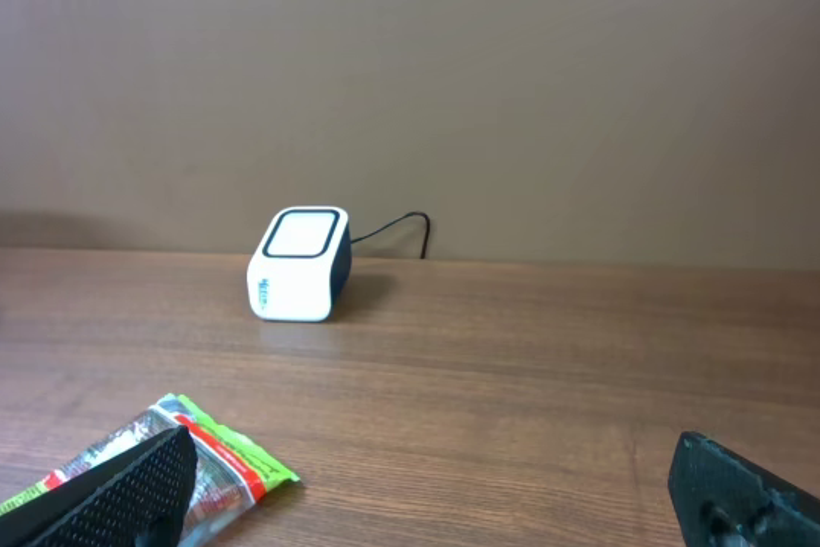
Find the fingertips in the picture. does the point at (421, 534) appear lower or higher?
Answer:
lower
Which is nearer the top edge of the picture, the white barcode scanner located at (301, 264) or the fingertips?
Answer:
the white barcode scanner located at (301, 264)
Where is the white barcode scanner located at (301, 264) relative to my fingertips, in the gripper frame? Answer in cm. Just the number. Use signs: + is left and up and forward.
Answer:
[13.5, -12.8, 38.3]
